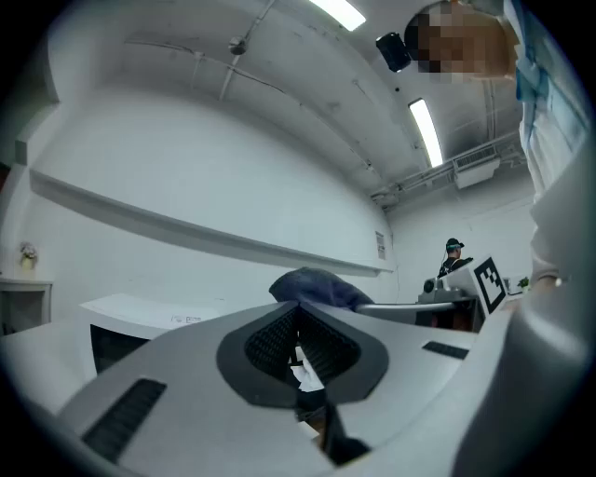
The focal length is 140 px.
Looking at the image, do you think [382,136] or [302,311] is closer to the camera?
[302,311]

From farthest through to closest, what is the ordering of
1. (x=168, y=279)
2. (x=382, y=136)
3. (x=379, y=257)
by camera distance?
(x=379, y=257), (x=382, y=136), (x=168, y=279)

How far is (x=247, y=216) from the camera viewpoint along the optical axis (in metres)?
1.07

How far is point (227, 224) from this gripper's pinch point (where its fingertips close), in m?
1.01

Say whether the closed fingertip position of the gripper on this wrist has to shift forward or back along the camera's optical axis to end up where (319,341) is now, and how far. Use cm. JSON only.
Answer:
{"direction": "back", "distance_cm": 2.9}

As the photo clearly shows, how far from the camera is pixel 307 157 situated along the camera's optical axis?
1748mm

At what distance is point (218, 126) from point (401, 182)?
3.00m

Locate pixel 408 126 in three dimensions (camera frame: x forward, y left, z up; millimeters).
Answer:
(1378, -1591, 1591)

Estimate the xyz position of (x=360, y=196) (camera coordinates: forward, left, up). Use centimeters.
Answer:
(246.6, -120.2, 77.7)

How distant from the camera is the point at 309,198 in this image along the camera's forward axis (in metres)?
1.56

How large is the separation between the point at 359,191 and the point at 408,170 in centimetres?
106.5

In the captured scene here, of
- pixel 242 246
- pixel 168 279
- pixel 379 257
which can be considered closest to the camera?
pixel 168 279

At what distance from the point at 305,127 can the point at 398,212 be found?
2770 mm

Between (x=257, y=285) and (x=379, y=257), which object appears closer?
(x=257, y=285)

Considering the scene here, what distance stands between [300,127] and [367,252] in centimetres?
208.5

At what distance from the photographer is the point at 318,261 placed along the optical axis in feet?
5.28

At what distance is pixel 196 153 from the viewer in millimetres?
904

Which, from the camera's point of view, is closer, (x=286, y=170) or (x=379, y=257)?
(x=286, y=170)

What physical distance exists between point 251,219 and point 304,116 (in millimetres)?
1521

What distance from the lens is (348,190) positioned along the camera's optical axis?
7.256 feet

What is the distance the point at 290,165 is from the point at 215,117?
0.96 metres

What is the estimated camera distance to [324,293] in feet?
0.42

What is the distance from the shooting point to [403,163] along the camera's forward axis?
201.3 centimetres

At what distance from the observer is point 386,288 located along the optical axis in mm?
2567

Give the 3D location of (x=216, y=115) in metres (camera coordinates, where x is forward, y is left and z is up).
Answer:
(1.059, 0.826, 1.248)

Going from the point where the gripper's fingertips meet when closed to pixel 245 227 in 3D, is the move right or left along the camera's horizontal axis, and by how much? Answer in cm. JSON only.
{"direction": "left", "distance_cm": 40.3}

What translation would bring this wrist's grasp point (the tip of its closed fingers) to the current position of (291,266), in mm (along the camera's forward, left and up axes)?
(1266, 58, -241)
